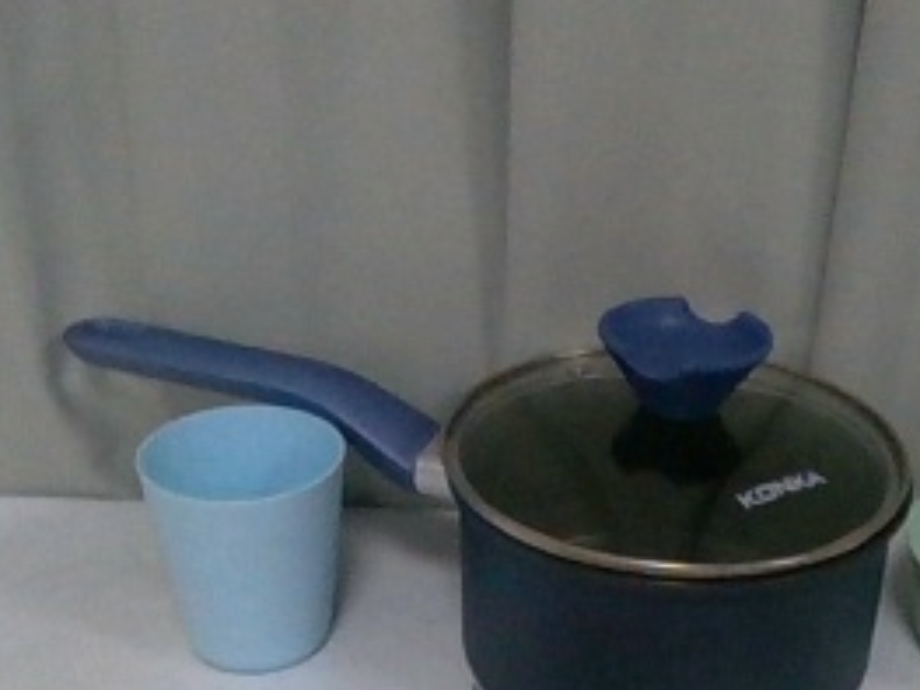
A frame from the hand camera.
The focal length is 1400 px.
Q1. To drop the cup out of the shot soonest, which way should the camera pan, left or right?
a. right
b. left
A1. a

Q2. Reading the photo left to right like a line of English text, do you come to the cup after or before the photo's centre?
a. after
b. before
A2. b

